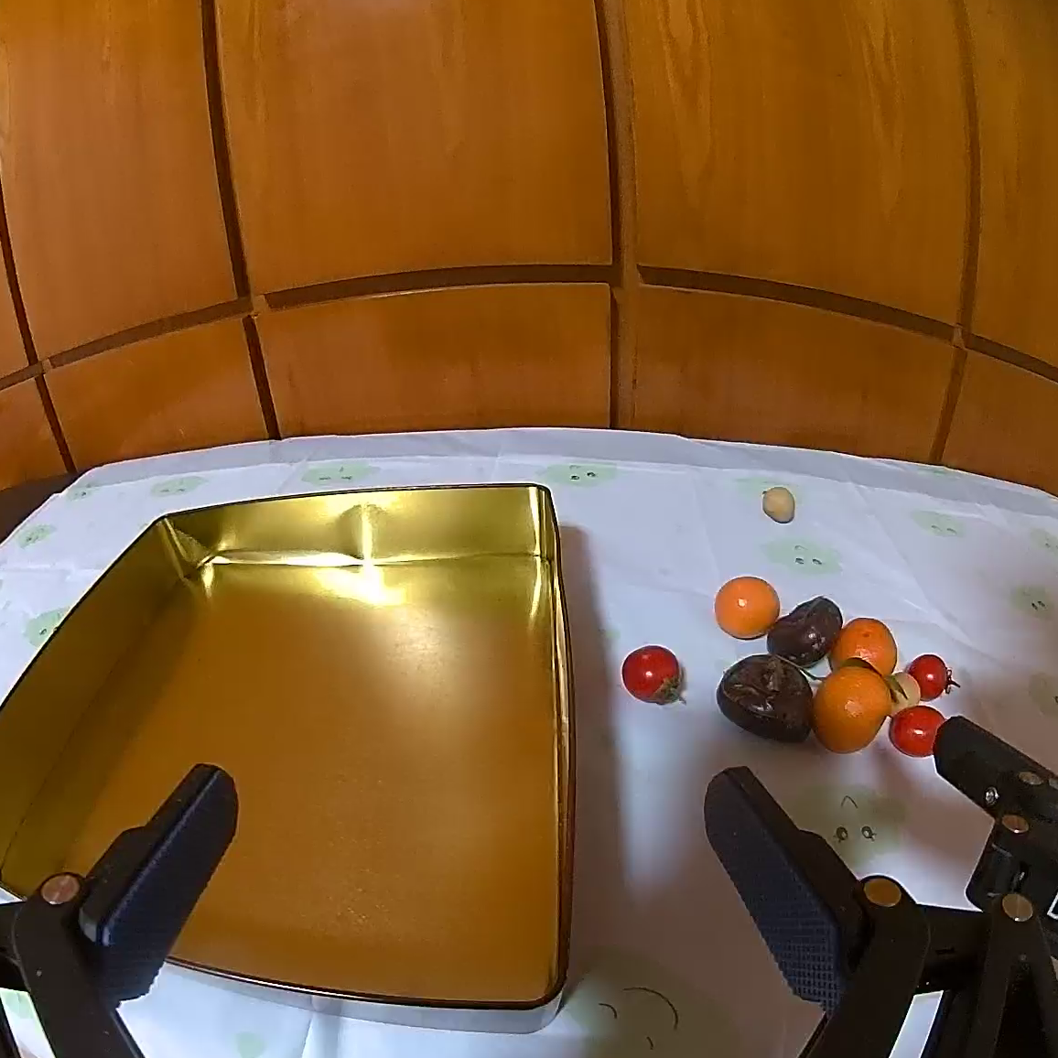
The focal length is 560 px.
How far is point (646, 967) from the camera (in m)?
0.16
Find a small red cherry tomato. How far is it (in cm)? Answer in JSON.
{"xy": [649, 673], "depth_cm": 25.2}
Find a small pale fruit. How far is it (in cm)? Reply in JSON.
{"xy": [776, 499], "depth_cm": 38.4}
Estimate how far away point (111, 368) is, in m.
0.57
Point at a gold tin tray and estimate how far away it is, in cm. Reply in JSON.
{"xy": [364, 656], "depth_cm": 30.1}
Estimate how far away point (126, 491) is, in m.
0.54
